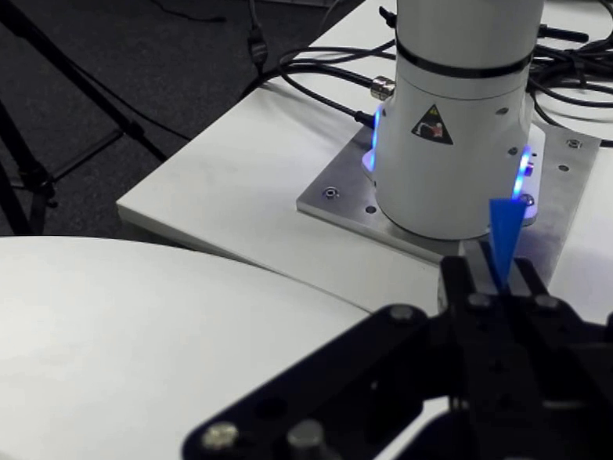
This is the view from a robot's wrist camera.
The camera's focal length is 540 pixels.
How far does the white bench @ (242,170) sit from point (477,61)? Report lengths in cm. roughly 30.3 centimetres
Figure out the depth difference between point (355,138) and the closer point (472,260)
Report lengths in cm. 45.5 centimetres.
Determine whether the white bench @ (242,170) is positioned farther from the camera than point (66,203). no
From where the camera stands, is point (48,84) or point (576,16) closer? Point (576,16) is closest.
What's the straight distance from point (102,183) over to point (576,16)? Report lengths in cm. approx 144.3 centimetres
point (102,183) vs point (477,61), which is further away That would be point (102,183).
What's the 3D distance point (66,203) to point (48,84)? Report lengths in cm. 75.4 centimetres
